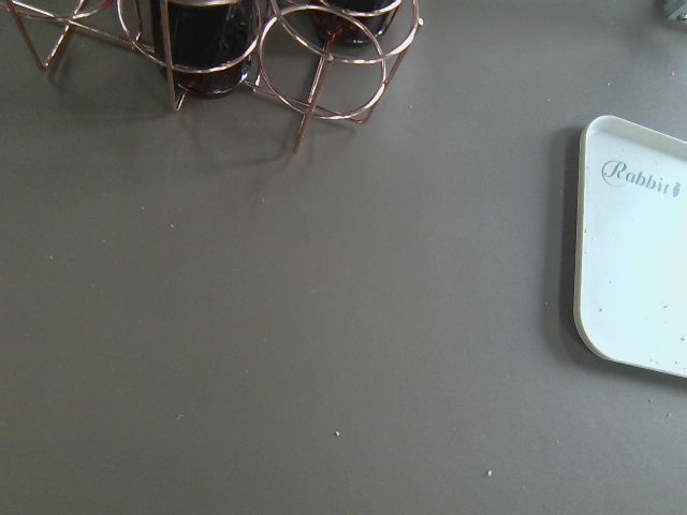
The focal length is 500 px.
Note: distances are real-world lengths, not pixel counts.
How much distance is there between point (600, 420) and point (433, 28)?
35.2 cm

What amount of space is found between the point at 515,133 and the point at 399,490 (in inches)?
11.94

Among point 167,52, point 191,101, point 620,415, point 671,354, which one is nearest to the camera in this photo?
point 167,52

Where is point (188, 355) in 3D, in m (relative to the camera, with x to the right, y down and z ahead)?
(-0.099, 0.061, 0.318)

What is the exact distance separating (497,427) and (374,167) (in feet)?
0.700

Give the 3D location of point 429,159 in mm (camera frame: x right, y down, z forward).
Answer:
(69, -82, 403)

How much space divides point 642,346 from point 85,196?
437 mm

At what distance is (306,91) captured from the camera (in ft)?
1.277

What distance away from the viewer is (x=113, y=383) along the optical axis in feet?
0.994

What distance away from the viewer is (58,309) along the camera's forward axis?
0.305 meters

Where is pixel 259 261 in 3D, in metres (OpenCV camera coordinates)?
(-0.059, 0.001, 0.346)

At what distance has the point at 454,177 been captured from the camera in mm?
405

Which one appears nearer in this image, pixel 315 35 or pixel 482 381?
pixel 482 381

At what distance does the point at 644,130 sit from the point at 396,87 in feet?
0.784

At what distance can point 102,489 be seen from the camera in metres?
0.288

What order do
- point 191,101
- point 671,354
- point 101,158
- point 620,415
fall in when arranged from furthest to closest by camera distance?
point 671,354
point 620,415
point 191,101
point 101,158

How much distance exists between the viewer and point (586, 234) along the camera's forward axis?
423 mm

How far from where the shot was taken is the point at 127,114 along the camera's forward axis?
0.347 meters

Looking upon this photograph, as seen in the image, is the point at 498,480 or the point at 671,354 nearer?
the point at 498,480

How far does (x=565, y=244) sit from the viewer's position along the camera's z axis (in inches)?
16.42

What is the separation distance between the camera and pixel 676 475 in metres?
0.390

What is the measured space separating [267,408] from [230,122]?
204 mm

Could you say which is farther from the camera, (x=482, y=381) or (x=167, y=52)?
(x=482, y=381)
